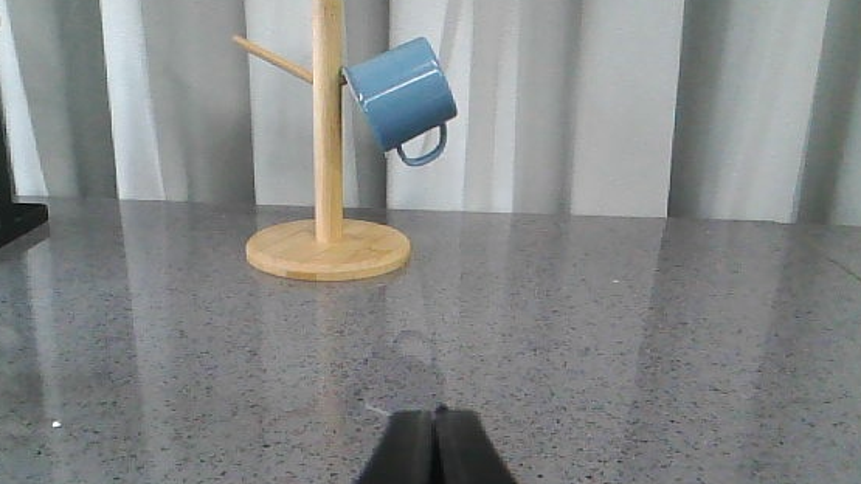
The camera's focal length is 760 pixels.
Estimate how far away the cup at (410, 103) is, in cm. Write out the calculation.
True size ≈ 6.5 cm
Endpoints: (369, 123), (448, 86)
Size in pixels = sqrt((448 - 369)^2 + (123 - 86)^2) = 87 px
Depth = focal length * true size / size in pixels = 760 * 6.5 / 87 = 56.8 cm
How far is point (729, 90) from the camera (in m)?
0.72
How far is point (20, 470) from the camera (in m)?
0.33
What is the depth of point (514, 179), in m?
0.75
